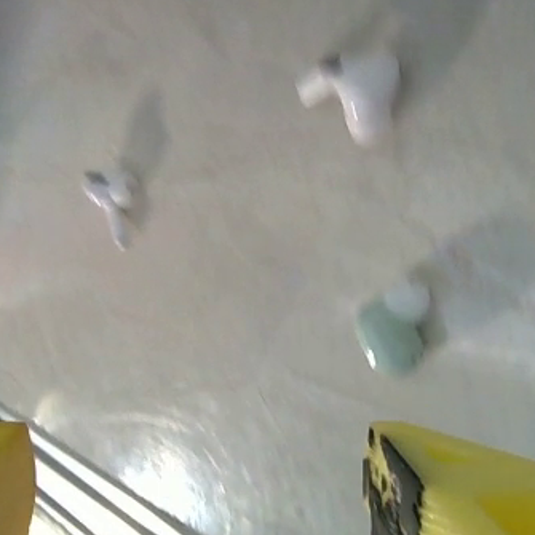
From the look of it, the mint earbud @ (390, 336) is 7.1 in from the camera.
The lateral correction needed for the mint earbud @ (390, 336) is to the right.
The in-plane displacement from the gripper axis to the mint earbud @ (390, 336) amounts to 2.2 in right and 1.5 in down.
